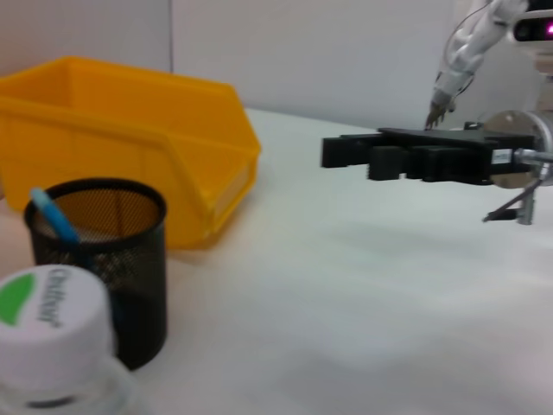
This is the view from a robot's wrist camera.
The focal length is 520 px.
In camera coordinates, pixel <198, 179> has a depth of 555 millimetres.
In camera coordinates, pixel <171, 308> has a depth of 405 millimetres.
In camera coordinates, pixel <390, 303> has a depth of 431 millimetres.
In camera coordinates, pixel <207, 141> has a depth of 535 millimetres.
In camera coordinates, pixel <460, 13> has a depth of 2205 millimetres.
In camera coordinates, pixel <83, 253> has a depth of 293 millimetres.
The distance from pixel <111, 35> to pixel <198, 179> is 241 millimetres.
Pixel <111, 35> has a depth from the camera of 656 millimetres.
